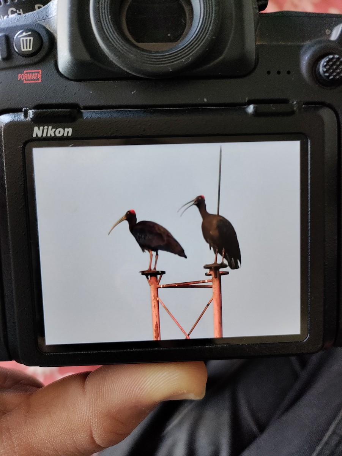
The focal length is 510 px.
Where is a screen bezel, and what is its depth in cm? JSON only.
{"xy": [175, 342], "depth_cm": 12.7}
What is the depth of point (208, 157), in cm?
12.1
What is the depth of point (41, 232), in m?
0.122
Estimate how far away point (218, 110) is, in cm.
12.1
